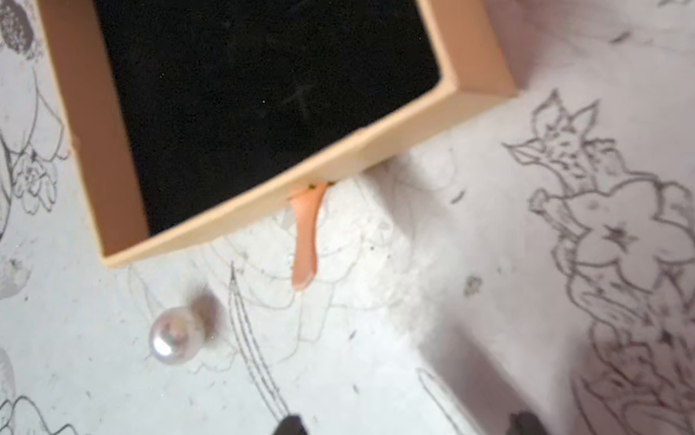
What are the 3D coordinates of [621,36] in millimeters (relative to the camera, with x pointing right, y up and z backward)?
(49, 30, -91)

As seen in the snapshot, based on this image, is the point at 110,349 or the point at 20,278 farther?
the point at 20,278

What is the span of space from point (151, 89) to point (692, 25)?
0.11 metres

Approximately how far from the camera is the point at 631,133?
0.09 metres

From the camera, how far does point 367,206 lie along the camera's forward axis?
126 mm

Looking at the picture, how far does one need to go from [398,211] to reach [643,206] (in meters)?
0.05

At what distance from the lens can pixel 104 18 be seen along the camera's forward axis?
0.14m

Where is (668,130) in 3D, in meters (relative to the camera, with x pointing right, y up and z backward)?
(0.056, 0.014, -0.089)

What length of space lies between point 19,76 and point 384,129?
0.536 feet

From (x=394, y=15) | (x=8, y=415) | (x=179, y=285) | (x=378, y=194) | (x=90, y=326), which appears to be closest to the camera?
(x=394, y=15)

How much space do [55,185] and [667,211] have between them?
179 mm

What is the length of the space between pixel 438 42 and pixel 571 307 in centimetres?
5.6

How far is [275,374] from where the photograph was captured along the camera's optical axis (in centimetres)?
14.7

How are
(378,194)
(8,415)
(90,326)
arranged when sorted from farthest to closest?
(8,415) → (90,326) → (378,194)

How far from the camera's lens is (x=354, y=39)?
99 millimetres

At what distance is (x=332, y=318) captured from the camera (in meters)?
0.14

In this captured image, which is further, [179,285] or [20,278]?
[20,278]

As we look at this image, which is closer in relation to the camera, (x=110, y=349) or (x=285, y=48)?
(x=285, y=48)

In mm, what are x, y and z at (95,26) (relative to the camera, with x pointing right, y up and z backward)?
(-60, 44, -136)

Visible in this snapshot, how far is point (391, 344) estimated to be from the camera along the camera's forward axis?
0.13m

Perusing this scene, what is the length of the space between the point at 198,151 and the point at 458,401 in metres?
0.07

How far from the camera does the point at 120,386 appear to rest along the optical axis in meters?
0.18

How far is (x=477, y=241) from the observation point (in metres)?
0.11
